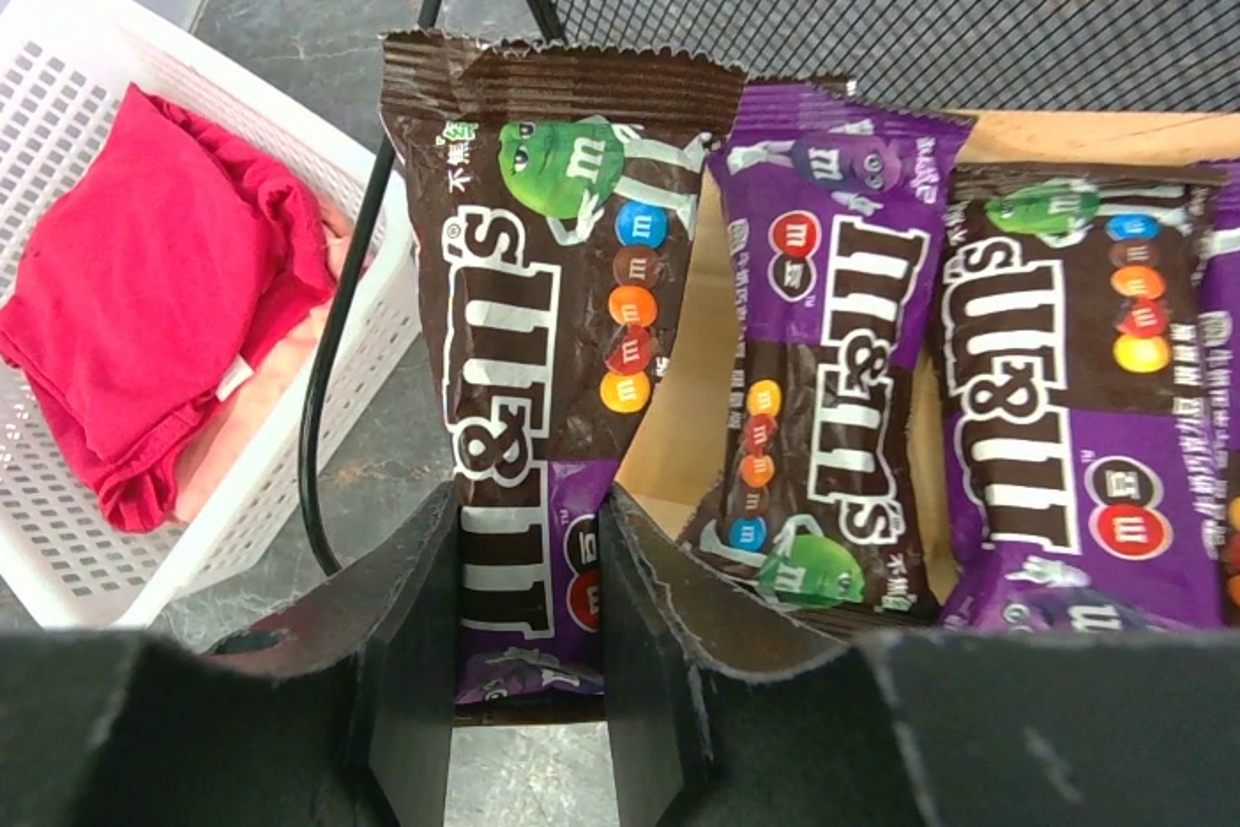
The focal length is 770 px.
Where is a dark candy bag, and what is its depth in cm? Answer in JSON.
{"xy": [551, 283], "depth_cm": 13.2}
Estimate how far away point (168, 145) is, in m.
0.451
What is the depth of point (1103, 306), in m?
0.157
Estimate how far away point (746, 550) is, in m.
0.171
